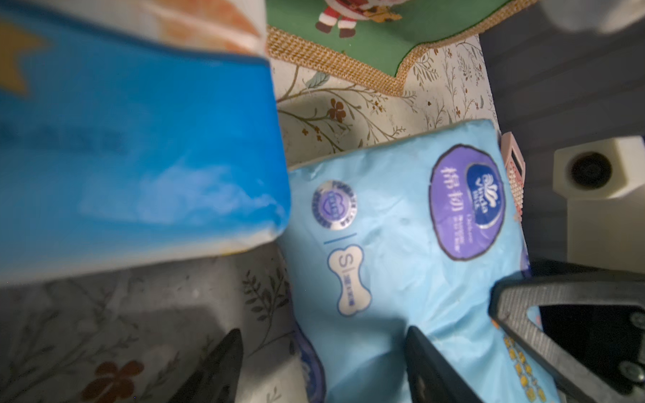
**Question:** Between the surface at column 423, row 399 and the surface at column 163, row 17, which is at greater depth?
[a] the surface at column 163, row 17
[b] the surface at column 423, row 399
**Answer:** b

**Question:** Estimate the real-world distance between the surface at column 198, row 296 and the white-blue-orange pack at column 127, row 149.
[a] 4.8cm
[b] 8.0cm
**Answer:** b

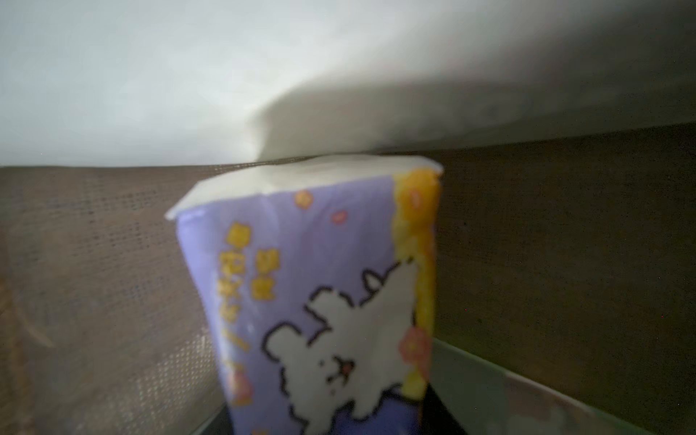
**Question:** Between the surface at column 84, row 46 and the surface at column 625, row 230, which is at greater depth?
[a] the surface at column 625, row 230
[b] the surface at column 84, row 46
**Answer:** a

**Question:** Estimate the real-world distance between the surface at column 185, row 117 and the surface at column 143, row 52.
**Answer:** 1.5cm

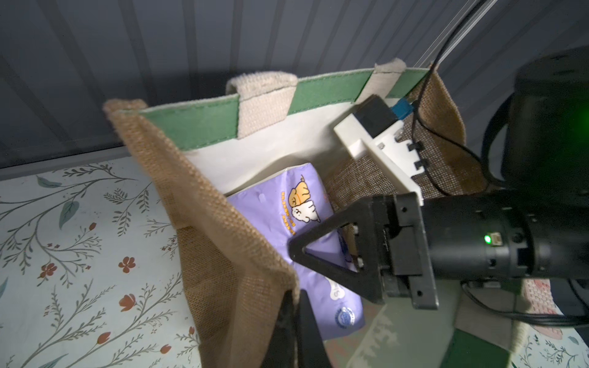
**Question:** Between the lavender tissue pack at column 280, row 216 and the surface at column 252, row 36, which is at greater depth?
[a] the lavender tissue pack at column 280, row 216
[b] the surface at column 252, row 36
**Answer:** b

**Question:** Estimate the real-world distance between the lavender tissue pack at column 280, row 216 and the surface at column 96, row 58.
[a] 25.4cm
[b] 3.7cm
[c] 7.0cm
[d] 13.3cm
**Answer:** a

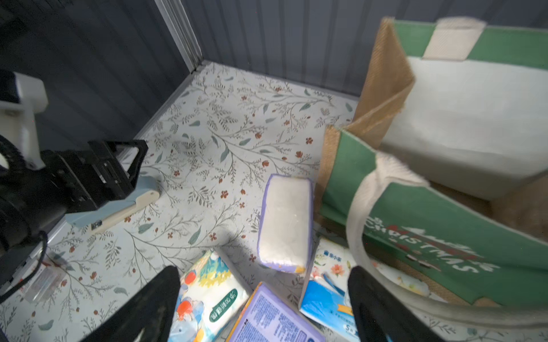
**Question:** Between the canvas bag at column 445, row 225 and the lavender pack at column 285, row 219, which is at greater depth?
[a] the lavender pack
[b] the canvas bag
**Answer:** a

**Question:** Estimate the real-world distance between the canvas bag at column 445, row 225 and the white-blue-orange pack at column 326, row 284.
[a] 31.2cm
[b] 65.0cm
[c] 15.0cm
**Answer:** c

